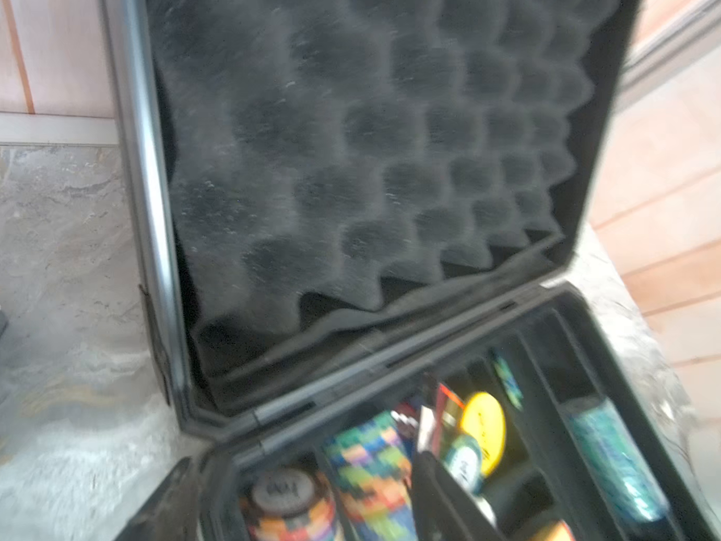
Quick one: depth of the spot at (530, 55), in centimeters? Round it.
24 cm.
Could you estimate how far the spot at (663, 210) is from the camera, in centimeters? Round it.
52 cm.
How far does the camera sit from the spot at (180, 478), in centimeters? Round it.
8 cm.
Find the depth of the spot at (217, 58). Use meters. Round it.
0.10 m.
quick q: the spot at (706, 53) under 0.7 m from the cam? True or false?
True.
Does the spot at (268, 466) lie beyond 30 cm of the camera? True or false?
False.
